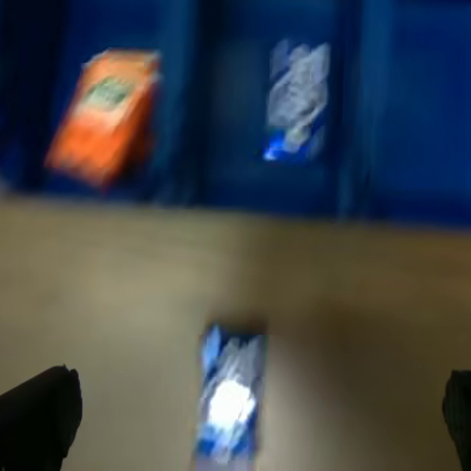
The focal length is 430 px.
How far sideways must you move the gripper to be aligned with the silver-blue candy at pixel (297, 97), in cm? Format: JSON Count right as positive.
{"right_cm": 1.5}
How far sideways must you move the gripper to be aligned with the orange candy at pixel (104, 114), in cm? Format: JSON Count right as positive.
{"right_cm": -9.6}
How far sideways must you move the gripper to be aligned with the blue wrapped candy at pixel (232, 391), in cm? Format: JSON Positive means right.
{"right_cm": -2.3}
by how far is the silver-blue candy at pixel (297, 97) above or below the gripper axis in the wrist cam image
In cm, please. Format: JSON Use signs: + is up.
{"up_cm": 2.6}
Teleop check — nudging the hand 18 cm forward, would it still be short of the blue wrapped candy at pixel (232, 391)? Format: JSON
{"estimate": false}
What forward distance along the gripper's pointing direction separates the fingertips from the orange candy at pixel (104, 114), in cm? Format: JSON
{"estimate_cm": 17.3}
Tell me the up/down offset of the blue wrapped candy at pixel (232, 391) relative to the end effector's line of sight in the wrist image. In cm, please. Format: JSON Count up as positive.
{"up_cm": -12.9}
